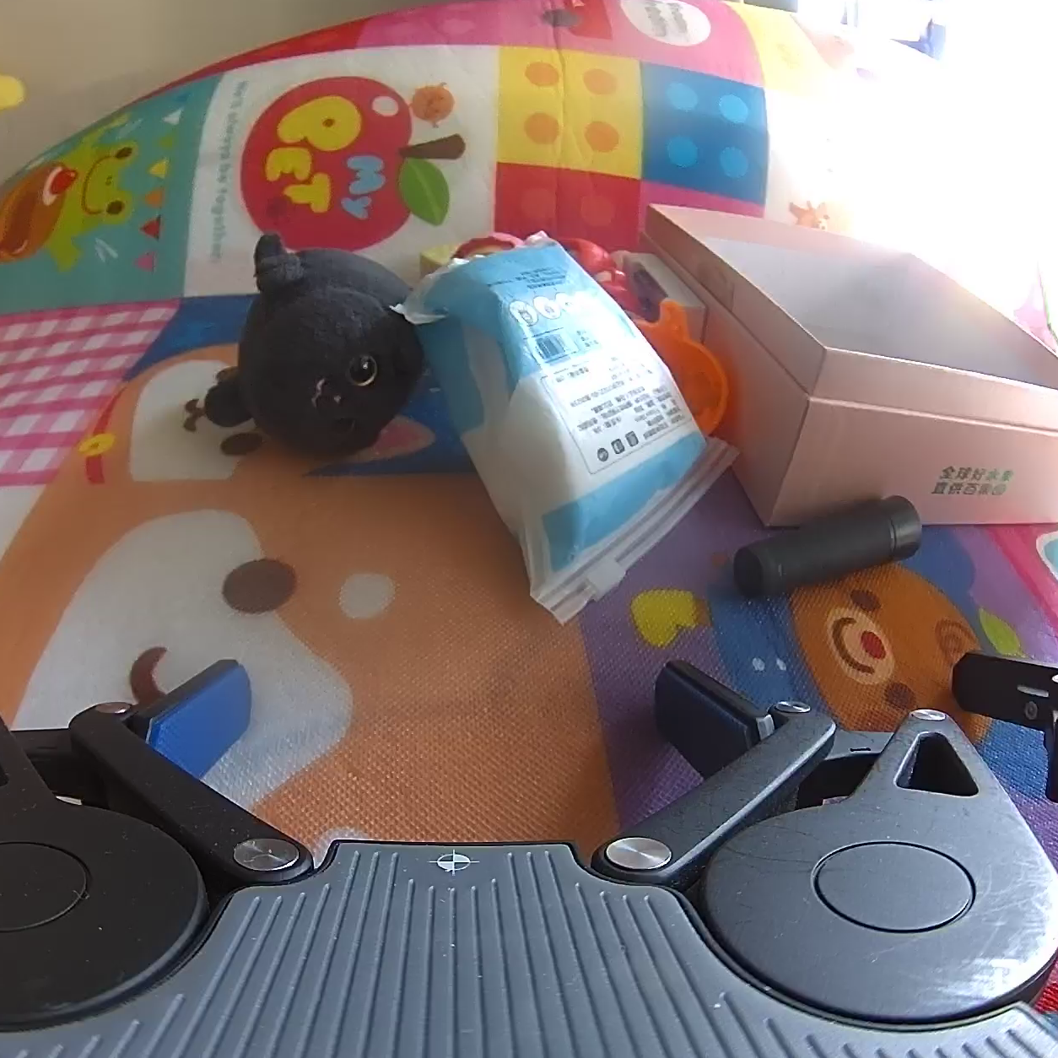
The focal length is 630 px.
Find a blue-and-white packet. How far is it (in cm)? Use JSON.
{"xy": [568, 418], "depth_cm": 17.2}
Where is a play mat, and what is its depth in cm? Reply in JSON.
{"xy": [28, 434], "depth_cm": 25.3}
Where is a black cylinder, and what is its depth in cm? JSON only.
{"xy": [829, 546], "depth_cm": 17.3}
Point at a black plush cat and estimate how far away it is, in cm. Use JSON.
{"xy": [323, 363], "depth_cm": 19.2}
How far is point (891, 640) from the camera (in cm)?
16.1
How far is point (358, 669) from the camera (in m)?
0.160
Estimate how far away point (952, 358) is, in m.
0.283
